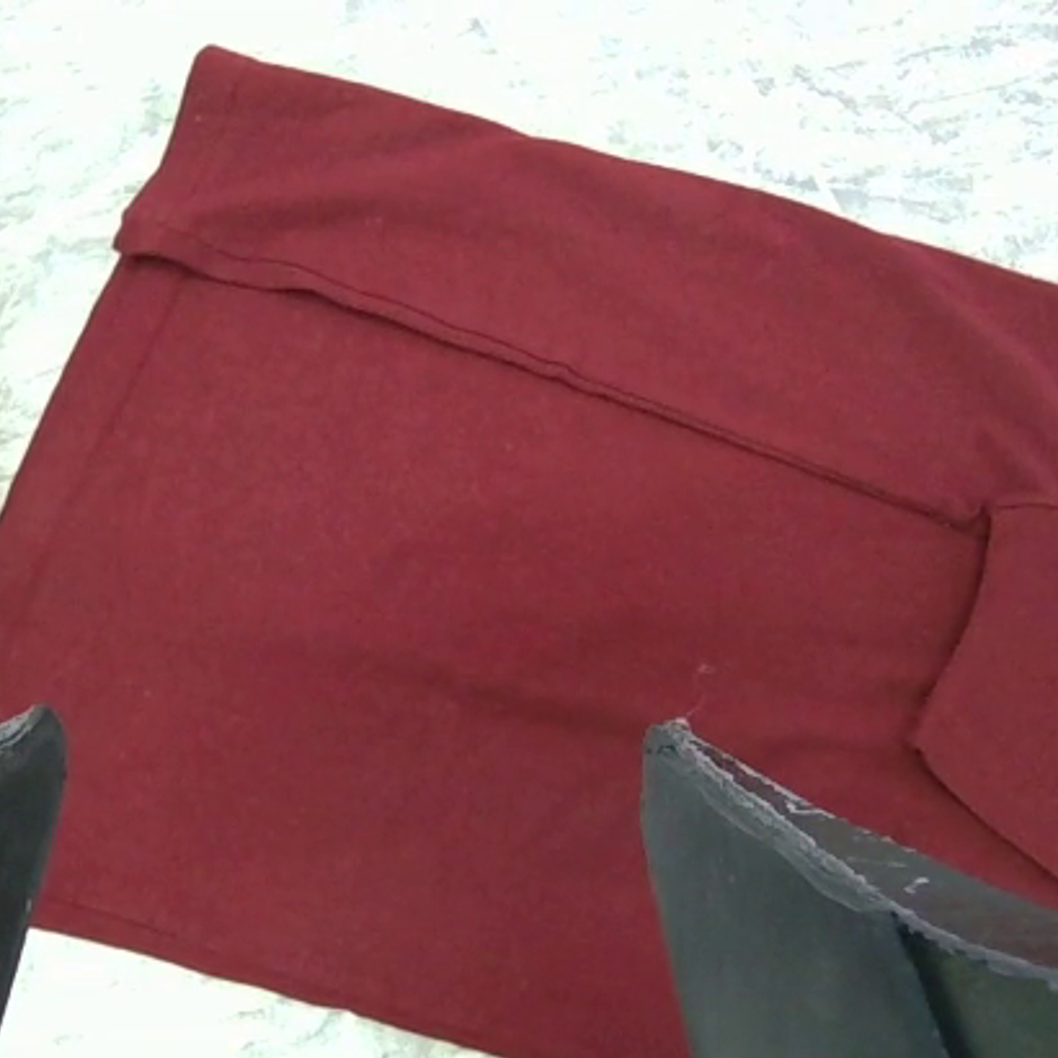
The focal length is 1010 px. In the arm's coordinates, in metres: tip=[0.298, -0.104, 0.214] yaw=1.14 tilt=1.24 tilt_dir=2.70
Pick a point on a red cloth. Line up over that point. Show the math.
Red cloth: pixel (470, 450)
Spot straight below the gripper: (359, 887)
Gap right in the image ≈ 0.039 m
Gap up in the image ≈ 0.161 m
Image right, in the arm's axes = (cos(yaw), sin(yaw)) = (cos(1.14), sin(1.14)) = (0.418, 0.909)
Image up, in the arm's axes = (-sin(yaw), cos(yaw)) = (-0.909, 0.418)
Move = gap right × image right + gap up × image up = 0.039 × (0.418, 0.909) + 0.161 × (-0.909, 0.418) = (-0.130, 0.103) m
New position = tip + move = (0.298, -0.104) + (-0.130, 0.103) = (0.168, -0.001) m
Length of the move = √((-0.130)² + 0.103²) = 0.166 m
Lined up to begin with (within 0.02 m)? 0.166 ≥ 0.02, so no
